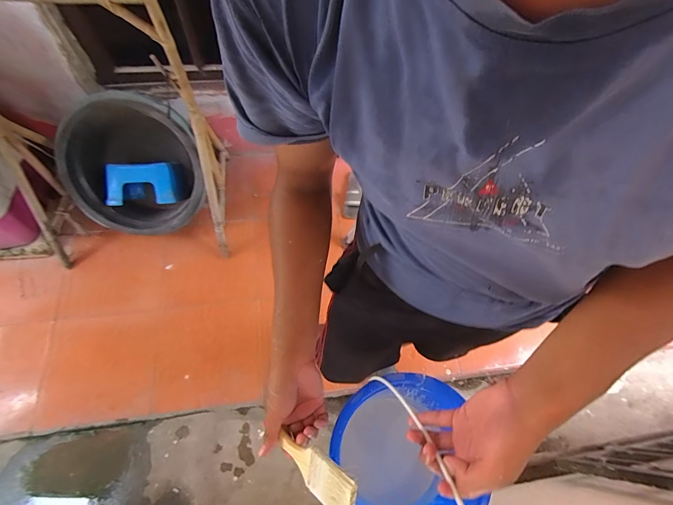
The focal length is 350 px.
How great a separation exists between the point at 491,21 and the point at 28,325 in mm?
1624

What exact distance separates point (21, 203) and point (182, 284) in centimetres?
61.0

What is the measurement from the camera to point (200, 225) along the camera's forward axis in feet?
4.994

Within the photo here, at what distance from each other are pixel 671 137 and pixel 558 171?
0.157ft

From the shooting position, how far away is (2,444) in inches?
43.08

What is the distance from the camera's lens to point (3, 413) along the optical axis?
3.714 ft

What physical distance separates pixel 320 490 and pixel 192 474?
96.1 centimetres

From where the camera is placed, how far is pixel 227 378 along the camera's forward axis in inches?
51.10

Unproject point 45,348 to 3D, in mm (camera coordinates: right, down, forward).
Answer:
(-1021, 338, 1218)

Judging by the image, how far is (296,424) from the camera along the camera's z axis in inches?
19.90

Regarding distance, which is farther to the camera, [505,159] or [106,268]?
[106,268]

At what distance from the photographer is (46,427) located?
113.7 cm

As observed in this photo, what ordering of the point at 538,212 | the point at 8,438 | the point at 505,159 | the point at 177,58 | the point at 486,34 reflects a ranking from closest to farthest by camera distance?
the point at 486,34
the point at 505,159
the point at 538,212
the point at 177,58
the point at 8,438

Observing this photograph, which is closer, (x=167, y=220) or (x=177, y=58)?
(x=177, y=58)

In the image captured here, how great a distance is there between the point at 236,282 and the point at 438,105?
1.387m

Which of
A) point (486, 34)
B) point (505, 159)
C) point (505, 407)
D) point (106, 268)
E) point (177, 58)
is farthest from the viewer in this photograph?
point (106, 268)

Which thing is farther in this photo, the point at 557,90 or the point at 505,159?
the point at 505,159

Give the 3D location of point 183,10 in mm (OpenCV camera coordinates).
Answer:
(-518, -820, 1180)

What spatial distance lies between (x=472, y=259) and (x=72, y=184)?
4.922 ft

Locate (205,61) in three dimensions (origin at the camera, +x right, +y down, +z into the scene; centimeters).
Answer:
(-51.4, -74.5, 136.1)

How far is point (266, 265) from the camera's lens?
1.515 metres

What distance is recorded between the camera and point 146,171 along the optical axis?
4.464ft

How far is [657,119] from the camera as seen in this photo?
0.164m
